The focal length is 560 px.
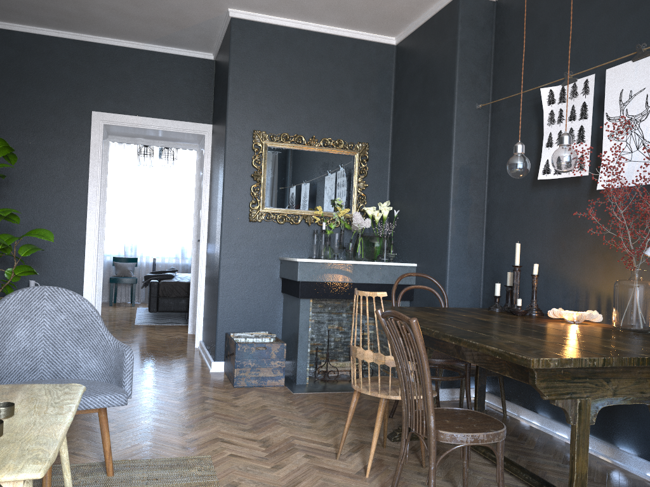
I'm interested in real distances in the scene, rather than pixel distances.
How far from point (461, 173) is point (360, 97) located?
1403 mm

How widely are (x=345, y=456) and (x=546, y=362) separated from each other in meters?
1.42

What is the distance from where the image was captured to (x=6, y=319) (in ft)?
7.77

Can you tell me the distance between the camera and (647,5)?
9.44 ft

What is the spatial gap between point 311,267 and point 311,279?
3.4 inches

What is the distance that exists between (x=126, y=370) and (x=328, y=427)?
53.5 inches

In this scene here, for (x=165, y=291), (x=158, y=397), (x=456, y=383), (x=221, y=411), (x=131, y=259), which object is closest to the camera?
(x=221, y=411)

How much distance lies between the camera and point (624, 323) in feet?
8.29

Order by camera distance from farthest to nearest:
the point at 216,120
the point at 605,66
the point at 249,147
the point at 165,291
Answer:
the point at 165,291 → the point at 216,120 → the point at 249,147 → the point at 605,66

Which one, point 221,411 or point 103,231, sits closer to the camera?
point 221,411

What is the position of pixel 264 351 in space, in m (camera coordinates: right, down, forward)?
(-0.45, 0.74, 4.20)

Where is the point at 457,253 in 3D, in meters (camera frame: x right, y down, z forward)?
(0.96, 0.01, 4.10)

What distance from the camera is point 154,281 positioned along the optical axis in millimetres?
7278

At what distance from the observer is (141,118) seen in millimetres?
5517

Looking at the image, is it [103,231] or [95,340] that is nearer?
[95,340]

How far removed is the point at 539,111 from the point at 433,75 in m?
1.06

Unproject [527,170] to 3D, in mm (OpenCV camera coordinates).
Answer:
(976, -393, 2709)

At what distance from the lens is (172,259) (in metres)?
10.0

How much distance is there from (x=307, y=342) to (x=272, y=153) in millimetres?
1632

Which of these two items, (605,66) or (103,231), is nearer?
(605,66)

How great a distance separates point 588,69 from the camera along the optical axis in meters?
3.10

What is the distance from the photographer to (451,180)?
13.4 feet

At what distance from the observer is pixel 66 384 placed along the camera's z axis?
1.85 metres
